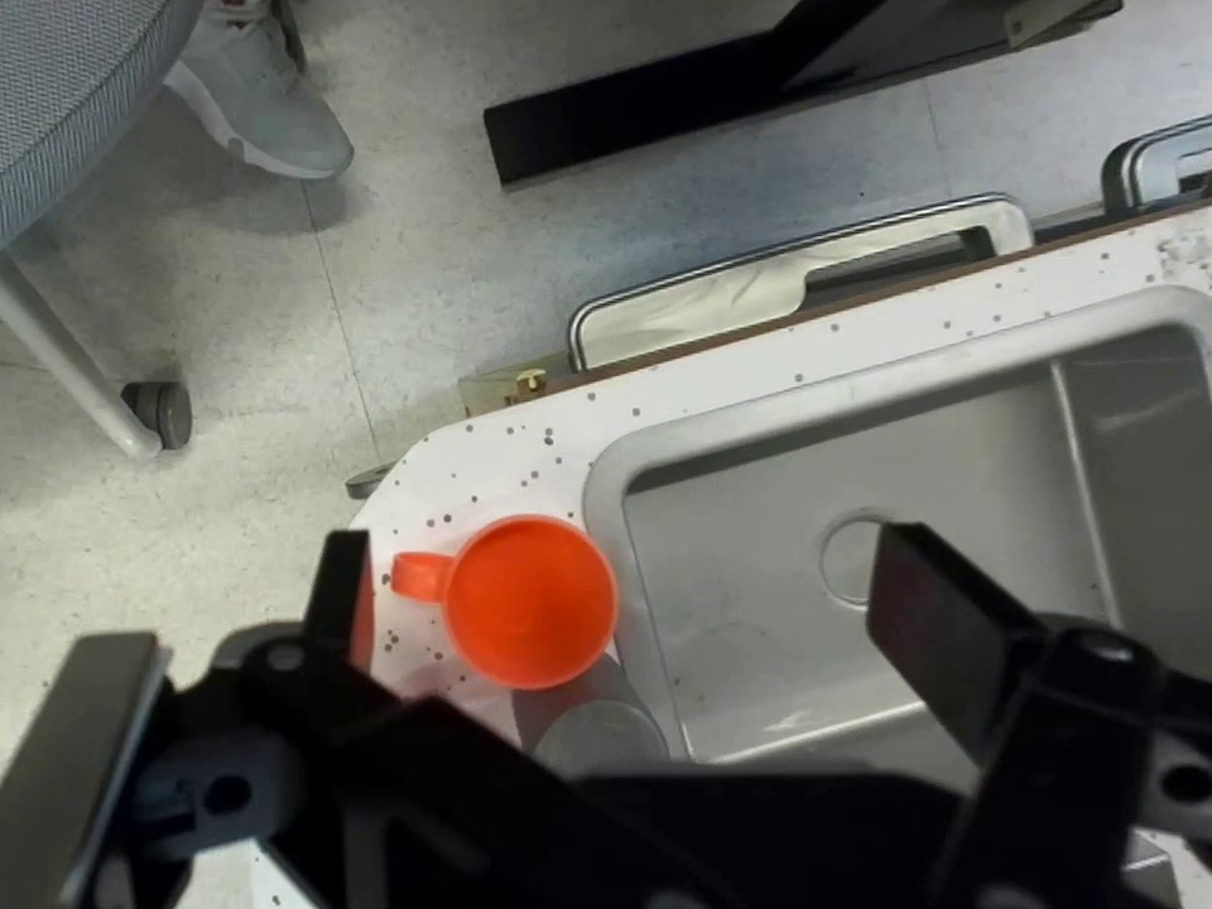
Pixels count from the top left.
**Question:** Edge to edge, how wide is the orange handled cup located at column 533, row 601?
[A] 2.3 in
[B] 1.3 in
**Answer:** [A] 2.3 in

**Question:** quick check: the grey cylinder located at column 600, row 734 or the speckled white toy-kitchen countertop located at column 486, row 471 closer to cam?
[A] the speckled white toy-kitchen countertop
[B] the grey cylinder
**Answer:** [B] the grey cylinder

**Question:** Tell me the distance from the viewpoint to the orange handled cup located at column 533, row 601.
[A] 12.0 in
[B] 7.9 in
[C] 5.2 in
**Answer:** [A] 12.0 in

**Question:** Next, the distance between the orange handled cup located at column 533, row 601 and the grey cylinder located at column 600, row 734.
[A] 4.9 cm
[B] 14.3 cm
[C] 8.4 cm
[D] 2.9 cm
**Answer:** [A] 4.9 cm

